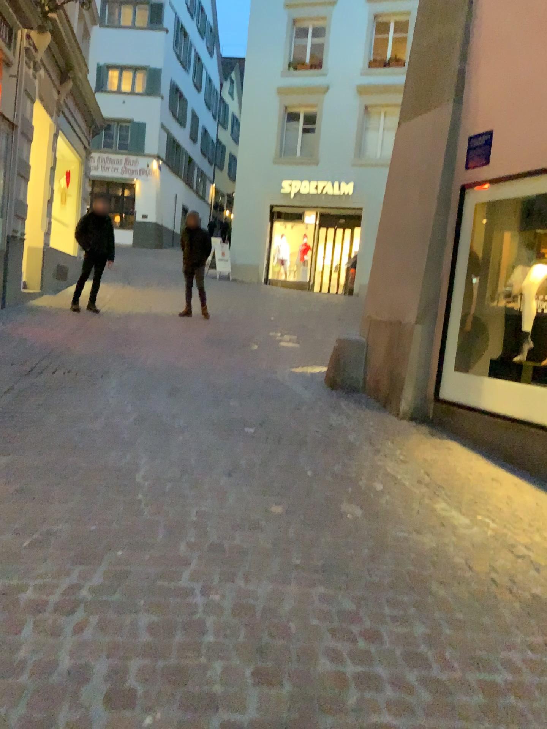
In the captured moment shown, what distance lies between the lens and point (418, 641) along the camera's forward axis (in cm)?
219

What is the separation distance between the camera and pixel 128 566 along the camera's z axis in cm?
233

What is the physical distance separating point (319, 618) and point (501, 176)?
367cm

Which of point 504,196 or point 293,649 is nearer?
point 293,649

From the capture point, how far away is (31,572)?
87.0 inches

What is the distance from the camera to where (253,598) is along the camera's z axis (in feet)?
7.35

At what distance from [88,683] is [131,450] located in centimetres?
199

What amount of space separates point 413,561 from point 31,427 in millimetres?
2463

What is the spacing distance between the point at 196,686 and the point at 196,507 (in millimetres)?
1258

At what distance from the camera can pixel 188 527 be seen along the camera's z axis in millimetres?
2738

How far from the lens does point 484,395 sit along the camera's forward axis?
464 centimetres

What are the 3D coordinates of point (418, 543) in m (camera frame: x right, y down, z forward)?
(0.72, 0.92, 2.97)

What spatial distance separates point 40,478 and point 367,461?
2.08 m

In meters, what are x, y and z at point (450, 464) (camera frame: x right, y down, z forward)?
(1.27, 0.77, 4.30)

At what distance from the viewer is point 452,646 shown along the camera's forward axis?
7.19 ft

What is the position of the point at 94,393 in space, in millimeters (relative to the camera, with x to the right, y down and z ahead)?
(-1409, 288, 4766)

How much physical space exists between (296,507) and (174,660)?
55.2 inches

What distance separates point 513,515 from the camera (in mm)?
3535

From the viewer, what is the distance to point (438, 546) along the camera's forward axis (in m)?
2.98
